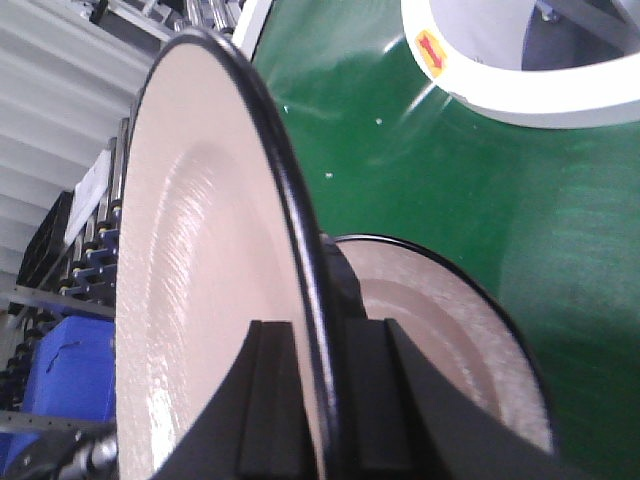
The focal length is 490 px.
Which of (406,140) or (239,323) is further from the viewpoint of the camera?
(406,140)

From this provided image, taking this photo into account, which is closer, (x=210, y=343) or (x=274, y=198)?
(x=274, y=198)

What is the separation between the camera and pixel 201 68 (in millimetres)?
147

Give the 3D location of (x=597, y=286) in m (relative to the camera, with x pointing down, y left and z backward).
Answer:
(0.049, -0.219, -0.395)

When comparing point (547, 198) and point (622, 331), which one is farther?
point (547, 198)

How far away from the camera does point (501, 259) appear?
0.472m

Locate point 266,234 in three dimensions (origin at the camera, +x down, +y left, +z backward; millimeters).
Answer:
(3, 17, -159)

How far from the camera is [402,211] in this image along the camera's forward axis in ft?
1.984

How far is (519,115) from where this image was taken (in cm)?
48.6

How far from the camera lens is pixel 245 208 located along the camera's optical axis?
6.65 inches

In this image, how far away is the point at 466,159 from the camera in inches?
21.85

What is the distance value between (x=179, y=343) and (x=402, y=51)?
0.619 metres

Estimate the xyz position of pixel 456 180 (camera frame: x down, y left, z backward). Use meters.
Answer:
(-0.049, -0.152, -0.554)

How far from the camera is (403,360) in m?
0.096

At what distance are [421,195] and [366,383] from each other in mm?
514

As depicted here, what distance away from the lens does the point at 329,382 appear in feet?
0.294

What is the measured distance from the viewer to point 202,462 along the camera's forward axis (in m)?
0.073

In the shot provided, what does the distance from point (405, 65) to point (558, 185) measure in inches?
13.08

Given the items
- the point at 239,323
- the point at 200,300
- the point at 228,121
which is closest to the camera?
the point at 228,121

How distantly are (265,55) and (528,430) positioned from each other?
100.1cm

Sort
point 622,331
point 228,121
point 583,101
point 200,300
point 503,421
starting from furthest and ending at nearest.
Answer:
point 583,101 → point 622,331 → point 503,421 → point 200,300 → point 228,121

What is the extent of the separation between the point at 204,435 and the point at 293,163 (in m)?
0.060

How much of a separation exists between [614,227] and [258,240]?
1.147ft
